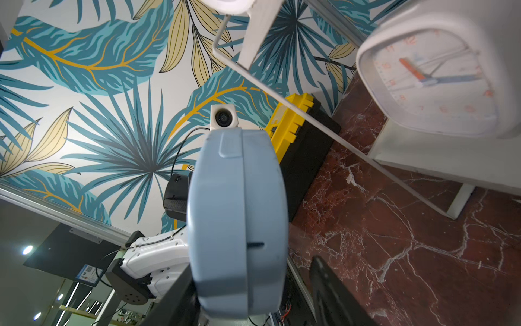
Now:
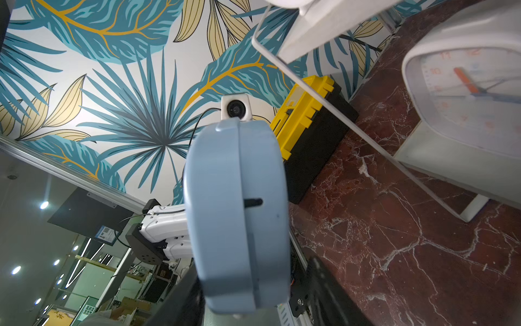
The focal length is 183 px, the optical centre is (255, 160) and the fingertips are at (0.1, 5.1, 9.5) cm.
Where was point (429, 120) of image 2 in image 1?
[392, 115]
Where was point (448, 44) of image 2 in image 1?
[387, 35]
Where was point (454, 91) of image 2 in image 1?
[405, 82]
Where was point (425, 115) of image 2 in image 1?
[388, 111]
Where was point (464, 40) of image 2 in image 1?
[398, 28]
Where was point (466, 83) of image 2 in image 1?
[412, 71]
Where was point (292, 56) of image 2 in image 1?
[247, 58]
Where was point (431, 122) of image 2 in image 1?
[395, 116]
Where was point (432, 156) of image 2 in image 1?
[402, 149]
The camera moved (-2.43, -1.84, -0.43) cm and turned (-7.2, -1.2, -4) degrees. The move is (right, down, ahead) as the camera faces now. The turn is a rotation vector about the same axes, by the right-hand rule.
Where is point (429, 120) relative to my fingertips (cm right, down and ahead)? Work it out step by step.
Match in image 1: (392, 115)
Lens distortion: small
Without the rotation = (392, 115) rotated by (7.2, 1.2, 4) degrees = (407, 99)
Shift in x = 407 − 429 = -22 px
Pixels from centre = 407 − 255 = 152 px
Depth = (focal length × move right − pixels from centre × move ahead) ÷ shift = (183 × (-2.43) − 152 × (-0.43)) ÷ (-22) = (-444.69 − (-65.36)) ÷ (-22) = -379.33 ÷ (-22) = 17.2 cm
Right of the camera ≈ 16.3 cm
Down from the camera ≈ -3.5 cm
Offset = (right, down, depth) − fingertips = (16.3, -3.5, 17.2) − (0.1, 5.1, 9.5) = (16.2, -8.6, 7.7) cm
Is that point where the fingertips would close? no
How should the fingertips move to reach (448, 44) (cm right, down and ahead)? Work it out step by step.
Match in image 1: (387, 35)
Lens distortion: small
Without the rotation = (387, 35) rotated by (7.2, 1.2, 4) degrees = (417, 7)
Shift in y = 7 − 44 = -37 px
Pixels from centre = 7 − 160 = -153 px
Depth = (focal length × move down − pixels from centre × move ahead) ÷ shift = (183 × (-1.84) − (-153) × (-0.43)) ÷ (-37) = (-336.72 − 65.79) ÷ (-37) = -402.51 ÷ (-37) = 10.9 cm
Right of the camera ≈ 11.5 cm
Down from the camera ≈ -6.4 cm
Offset = (right, down, depth) − fingertips = (11.5, -6.4, 10.9) − (0.1, 5.1, 9.5) = (11.4, -11.5, 1.4) cm
Is that point where the fingertips would close? no
